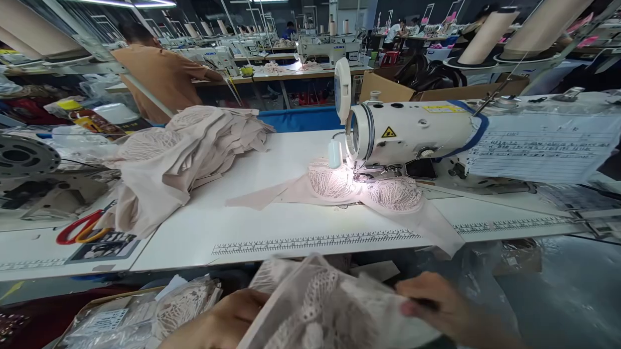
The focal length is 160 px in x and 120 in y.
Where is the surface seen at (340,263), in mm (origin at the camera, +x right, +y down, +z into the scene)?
(77, 302, 395)

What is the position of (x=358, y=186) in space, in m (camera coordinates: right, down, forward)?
(0.123, 0.040, 0.392)

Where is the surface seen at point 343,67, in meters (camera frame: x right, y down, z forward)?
(0.048, -0.201, 0.218)

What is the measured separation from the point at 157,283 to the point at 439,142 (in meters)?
1.127

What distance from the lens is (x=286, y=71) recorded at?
55.73 inches

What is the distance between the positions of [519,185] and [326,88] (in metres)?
1.671

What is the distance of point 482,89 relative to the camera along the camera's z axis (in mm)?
395

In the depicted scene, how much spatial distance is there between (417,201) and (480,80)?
0.695 meters

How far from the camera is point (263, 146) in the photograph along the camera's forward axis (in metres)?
0.562

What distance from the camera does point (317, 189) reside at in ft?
1.302

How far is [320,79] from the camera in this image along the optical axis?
1583 mm

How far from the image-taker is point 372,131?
8.21 inches

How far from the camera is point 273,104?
104.57 inches

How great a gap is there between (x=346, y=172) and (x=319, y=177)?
0.248 ft

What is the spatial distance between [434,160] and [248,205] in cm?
54.0

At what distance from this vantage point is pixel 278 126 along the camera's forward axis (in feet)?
2.790

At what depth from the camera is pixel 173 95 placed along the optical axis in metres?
1.137

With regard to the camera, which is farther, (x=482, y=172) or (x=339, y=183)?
(x=339, y=183)

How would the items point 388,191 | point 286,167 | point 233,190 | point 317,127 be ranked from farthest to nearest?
point 317,127 → point 286,167 → point 233,190 → point 388,191

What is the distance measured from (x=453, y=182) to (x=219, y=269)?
3.274 feet

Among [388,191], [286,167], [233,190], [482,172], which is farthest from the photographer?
[286,167]

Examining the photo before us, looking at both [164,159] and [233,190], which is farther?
[233,190]
